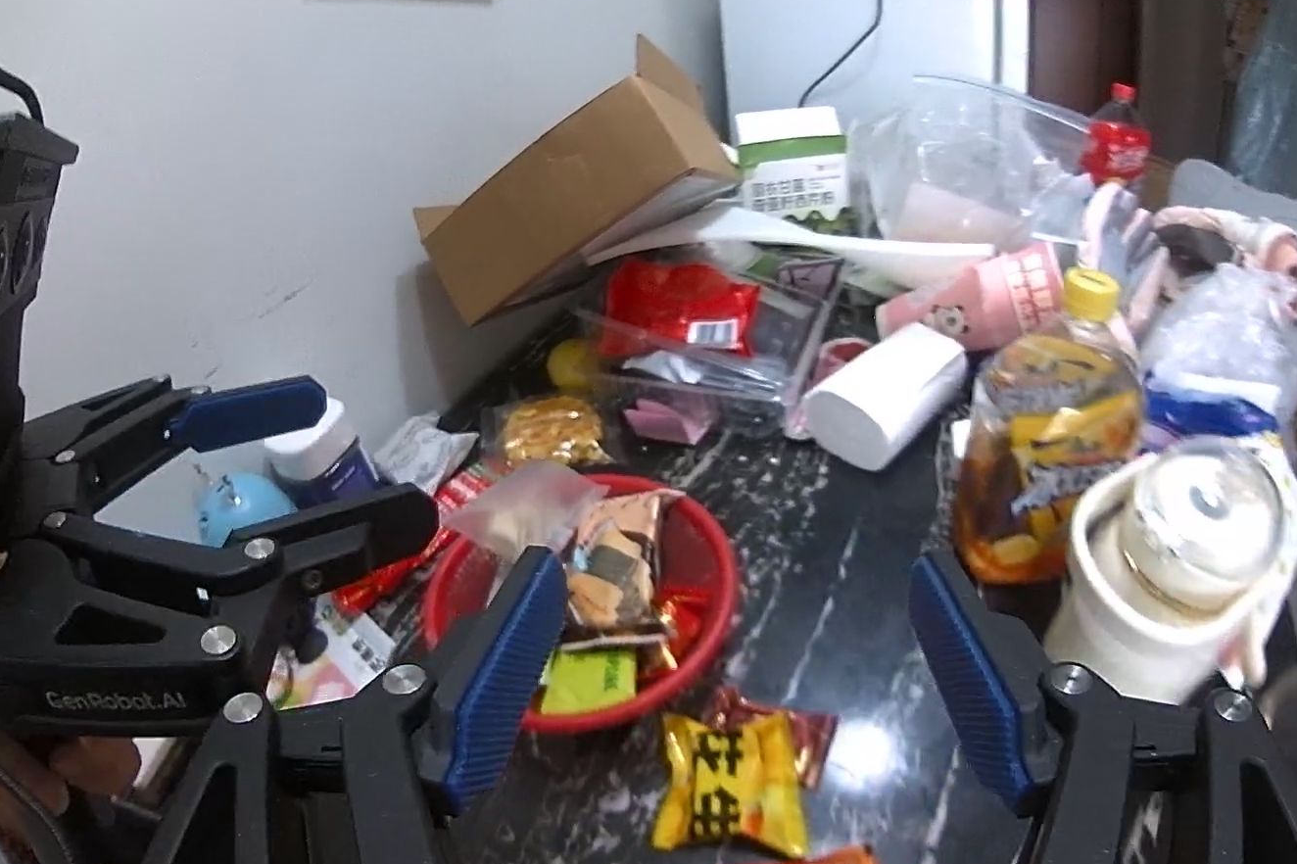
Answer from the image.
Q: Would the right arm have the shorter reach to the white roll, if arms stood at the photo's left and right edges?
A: Yes.
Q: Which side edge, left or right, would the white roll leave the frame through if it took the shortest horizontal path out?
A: Right.
